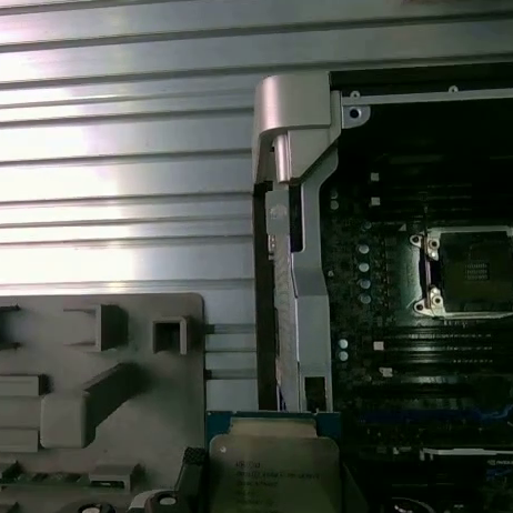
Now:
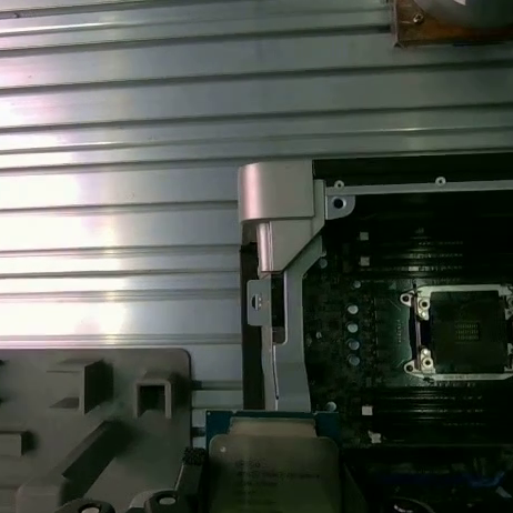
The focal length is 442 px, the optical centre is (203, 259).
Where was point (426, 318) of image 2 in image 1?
[436, 258]
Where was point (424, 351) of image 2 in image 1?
[434, 290]
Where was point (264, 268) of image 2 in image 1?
[282, 178]
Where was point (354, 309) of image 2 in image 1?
[365, 248]
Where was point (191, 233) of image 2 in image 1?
[204, 181]
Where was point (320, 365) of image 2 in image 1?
[332, 305]
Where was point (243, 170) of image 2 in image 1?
[261, 84]
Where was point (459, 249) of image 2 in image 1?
[468, 191]
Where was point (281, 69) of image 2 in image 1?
[292, 22]
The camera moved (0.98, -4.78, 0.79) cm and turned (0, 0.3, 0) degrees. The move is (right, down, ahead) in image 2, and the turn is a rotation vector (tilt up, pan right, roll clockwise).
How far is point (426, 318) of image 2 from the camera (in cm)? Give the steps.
In image 1: (436, 258)
Lens distortion: small
With the camera's turn undone = (436, 258) rotated by (0, -0.3, 0) degrees = (433, 258)
Parallax in y = 258 - 318 = -60 px
Pixels from centre = 258 - 259 = -1 px
Depth = (focal length × move down - pixels from centre × move ahead) / parallax = (442 × (-4.78) - (-1) × 0.79) / (-60) = (-2112.76 - (-0.79)) / (-60) = -2111.97 / (-60) = 35.2 cm
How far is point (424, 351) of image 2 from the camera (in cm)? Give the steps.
In image 1: (434, 290)
Lens distortion: small
With the camera's turn undone = (434, 290) rotated by (0, -0.3, 0) degrees = (431, 290)
Parallax in y = 290 - 351 = -61 px
Pixels from centre = 290 - 259 = 31 px
Depth = (focal length × move down - pixels from centre × move ahead) / parallax = (442 × (-4.78) - 31 × 0.79) / (-61) = (-2112.76 - 24.49) / (-61) = -2137.25 / (-61) = 35.0 cm
